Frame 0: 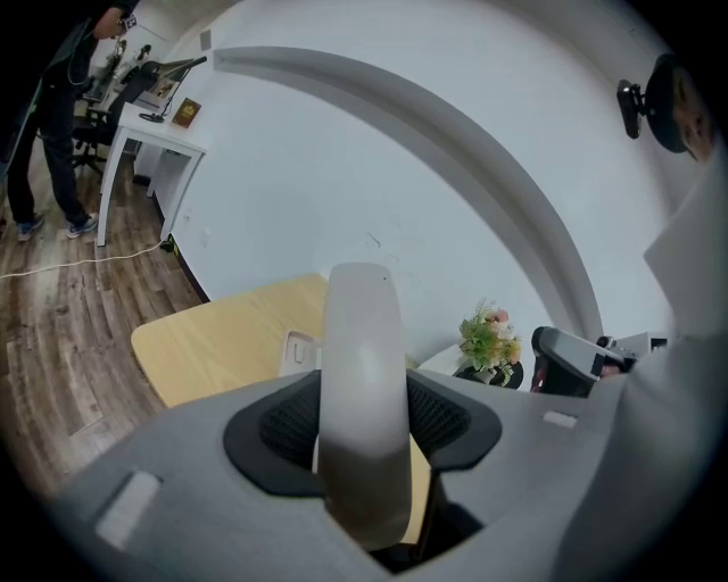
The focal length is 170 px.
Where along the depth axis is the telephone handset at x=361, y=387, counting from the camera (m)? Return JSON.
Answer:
{"answer_m": 0.079}
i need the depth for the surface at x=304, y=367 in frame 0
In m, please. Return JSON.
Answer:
{"answer_m": 0.248}
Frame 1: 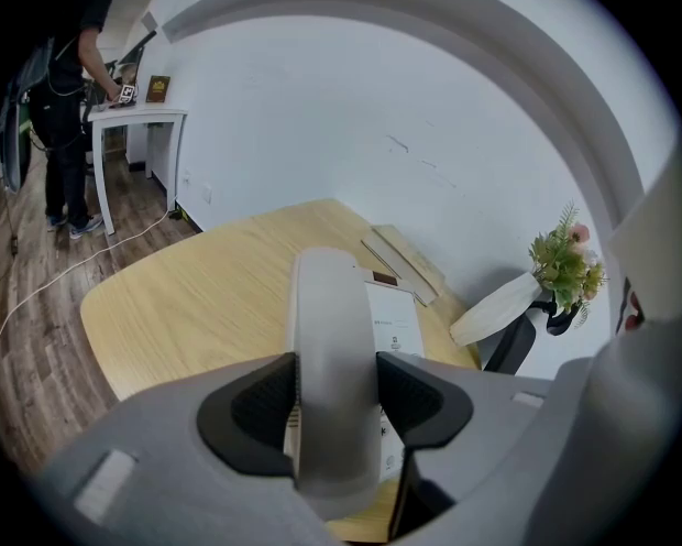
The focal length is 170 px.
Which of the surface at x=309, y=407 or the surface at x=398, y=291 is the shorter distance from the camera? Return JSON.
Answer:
{"answer": "surface at x=309, y=407"}
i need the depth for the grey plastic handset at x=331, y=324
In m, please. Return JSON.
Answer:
{"answer_m": 0.090}
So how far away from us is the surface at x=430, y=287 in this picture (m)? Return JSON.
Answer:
{"answer_m": 0.335}
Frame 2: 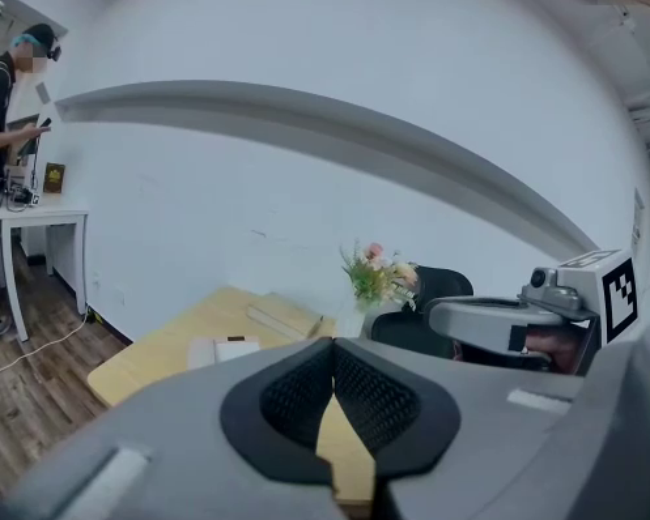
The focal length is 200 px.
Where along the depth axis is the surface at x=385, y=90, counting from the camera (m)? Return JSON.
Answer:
{"answer_m": 0.487}
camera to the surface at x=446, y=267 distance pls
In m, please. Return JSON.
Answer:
{"answer_m": 0.759}
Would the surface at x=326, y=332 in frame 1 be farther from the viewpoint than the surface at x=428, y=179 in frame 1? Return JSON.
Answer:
{"answer": false}
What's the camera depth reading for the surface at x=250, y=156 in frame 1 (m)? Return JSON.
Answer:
{"answer_m": 0.573}
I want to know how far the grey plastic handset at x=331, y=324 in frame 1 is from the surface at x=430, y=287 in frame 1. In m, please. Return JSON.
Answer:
{"answer_m": 0.317}
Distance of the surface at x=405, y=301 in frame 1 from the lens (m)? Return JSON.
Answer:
{"answer_m": 0.190}
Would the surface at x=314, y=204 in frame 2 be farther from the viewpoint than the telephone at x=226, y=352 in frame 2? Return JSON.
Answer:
{"answer": true}
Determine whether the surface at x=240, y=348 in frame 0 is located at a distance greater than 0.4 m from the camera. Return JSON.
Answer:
{"answer": false}
